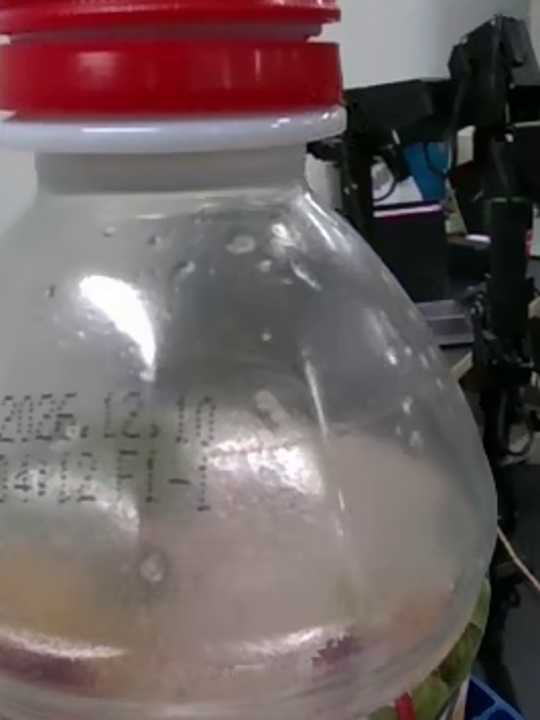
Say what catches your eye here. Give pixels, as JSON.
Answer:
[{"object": "bottle", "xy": [206, 467]}]

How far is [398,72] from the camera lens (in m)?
2.780

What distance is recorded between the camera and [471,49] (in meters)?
0.670

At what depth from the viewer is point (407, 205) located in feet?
5.918

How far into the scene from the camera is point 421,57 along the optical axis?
9.497 ft

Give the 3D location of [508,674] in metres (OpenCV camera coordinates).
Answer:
(0.510, 0.676, 1.710)

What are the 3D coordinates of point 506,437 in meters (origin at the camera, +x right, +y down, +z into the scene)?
(0.222, 0.074, 0.771)

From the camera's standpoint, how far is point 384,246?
1804 mm

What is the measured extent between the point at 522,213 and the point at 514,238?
0.067ft

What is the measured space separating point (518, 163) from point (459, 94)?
7.4 centimetres

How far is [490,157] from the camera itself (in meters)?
0.684

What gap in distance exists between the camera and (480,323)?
0.741 meters

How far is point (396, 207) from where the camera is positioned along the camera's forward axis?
180.5 cm
